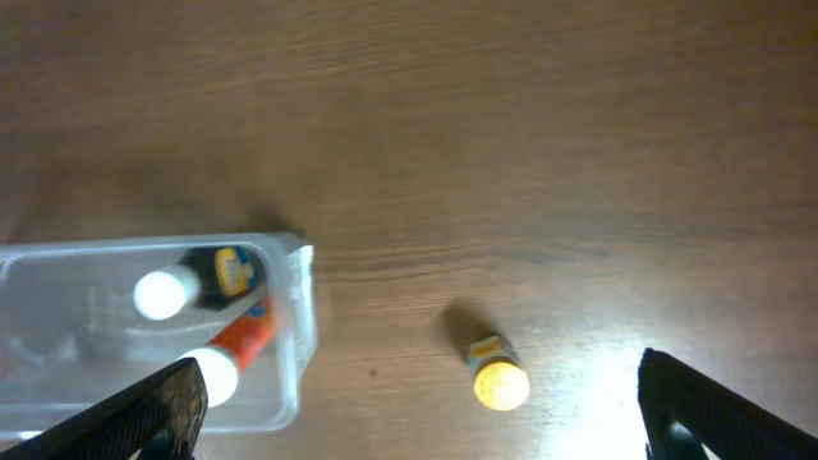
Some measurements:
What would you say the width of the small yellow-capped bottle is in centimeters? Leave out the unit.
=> 3.9
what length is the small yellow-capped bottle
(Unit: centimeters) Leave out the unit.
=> 5.7
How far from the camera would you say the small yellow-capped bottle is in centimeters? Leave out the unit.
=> 30.9
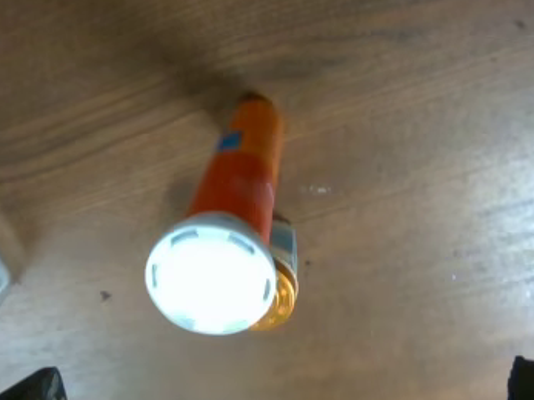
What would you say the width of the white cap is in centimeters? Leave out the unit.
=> 3.3
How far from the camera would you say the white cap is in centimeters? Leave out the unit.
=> 12.5
